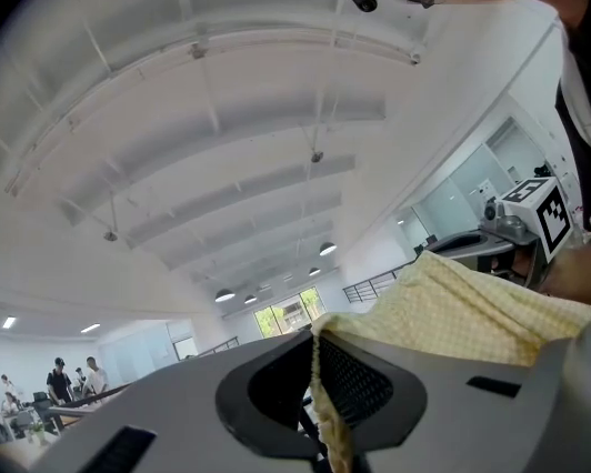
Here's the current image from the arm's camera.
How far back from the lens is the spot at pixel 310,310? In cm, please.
693.8 cm
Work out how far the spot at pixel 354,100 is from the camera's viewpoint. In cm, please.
235.8 cm
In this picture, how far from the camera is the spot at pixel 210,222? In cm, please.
399.4 cm
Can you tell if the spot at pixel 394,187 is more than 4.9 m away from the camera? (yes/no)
no
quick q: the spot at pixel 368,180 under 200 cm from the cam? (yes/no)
no
